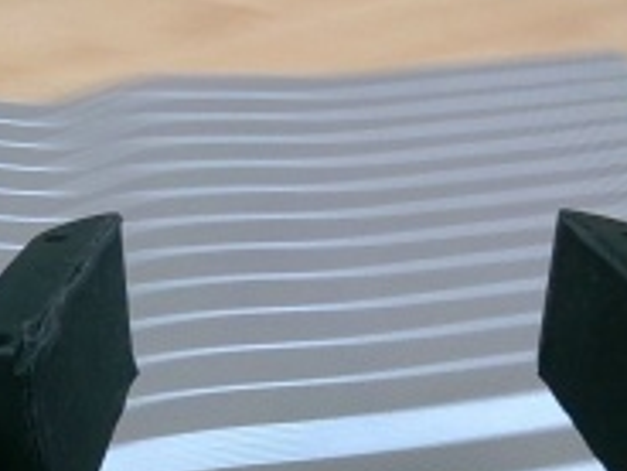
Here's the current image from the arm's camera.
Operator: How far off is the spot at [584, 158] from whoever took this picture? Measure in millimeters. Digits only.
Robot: 283
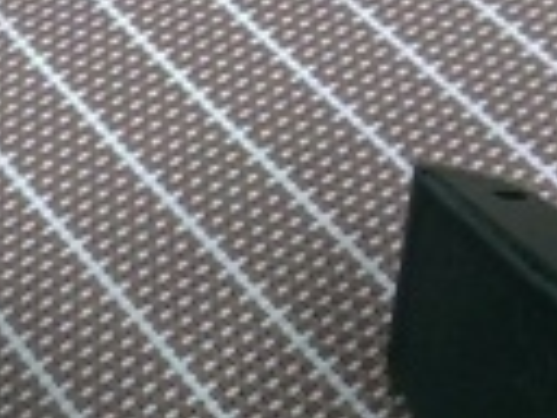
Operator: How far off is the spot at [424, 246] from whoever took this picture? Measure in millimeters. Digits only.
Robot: 110
